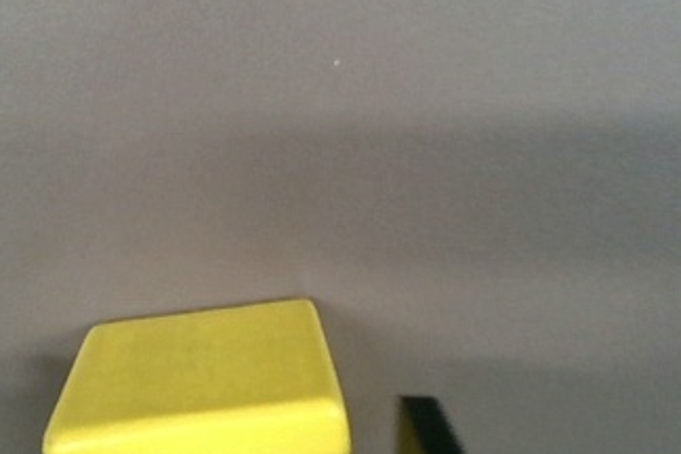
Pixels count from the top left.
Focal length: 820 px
The lateral move that lines the hand up with the yellow block is 0.003 metres to the right.
